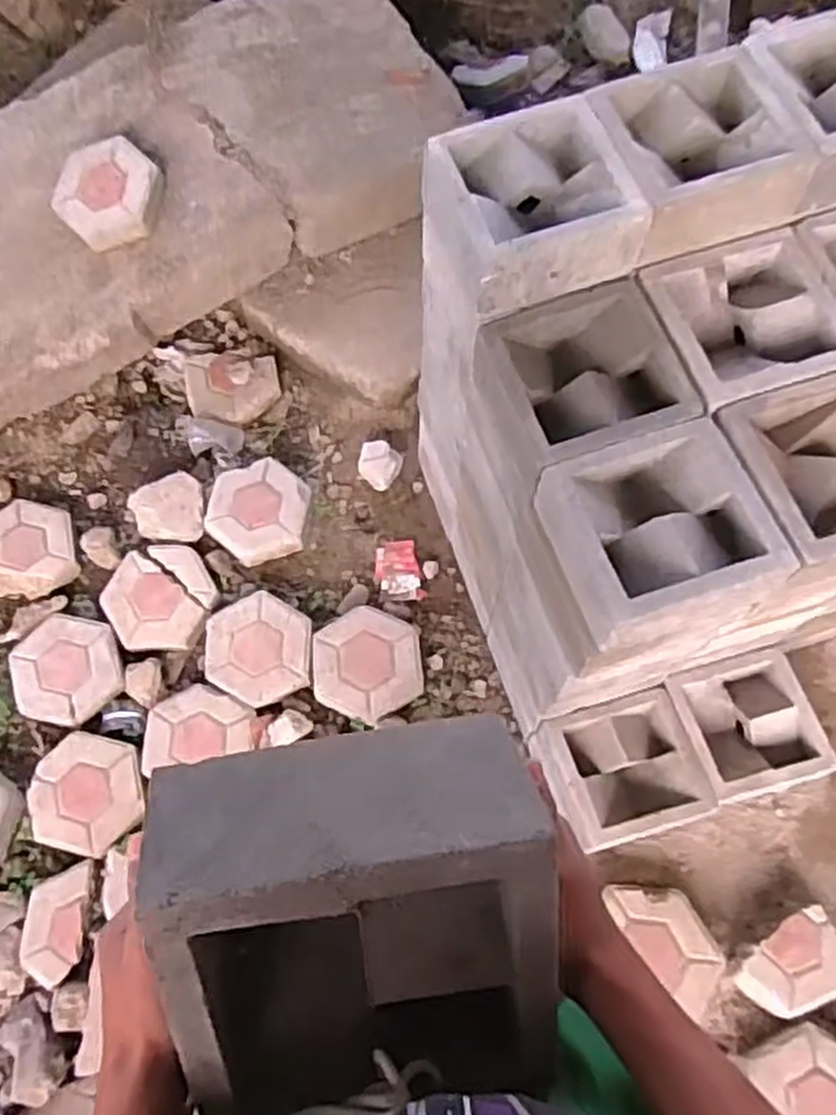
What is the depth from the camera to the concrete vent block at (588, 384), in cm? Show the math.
Opposite edges: (480, 437), (684, 368)
True size across the view ≈ 26.1 cm
Apparent size = √((684 - 480)² + (437 - 368)²) = 215 px
Focal length ≈ 820 px
Distance = focal length × true size / apparent size = 820 × 26.1 / 215 = 99.5 cm
